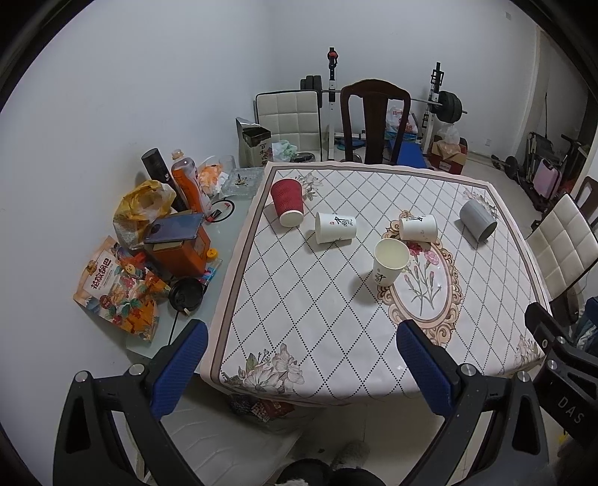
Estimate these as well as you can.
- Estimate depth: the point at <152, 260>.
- 0.50 m.
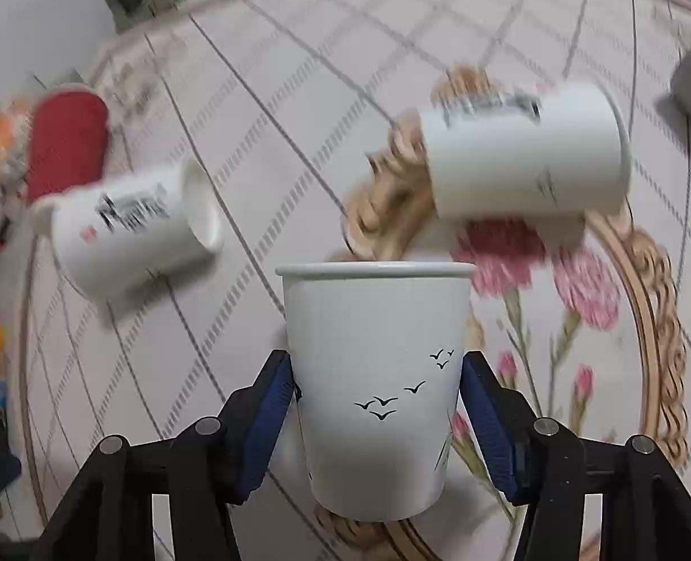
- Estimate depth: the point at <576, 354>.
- 0.14 m.
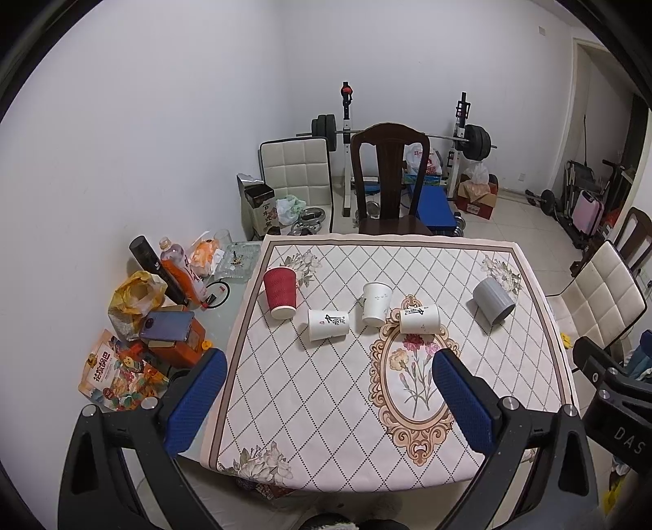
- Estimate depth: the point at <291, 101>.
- 1.81 m.
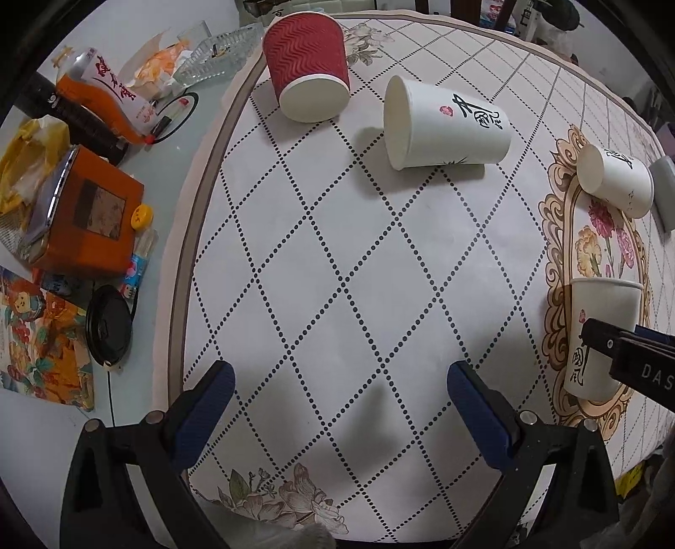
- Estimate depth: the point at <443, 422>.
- 0.16 m.
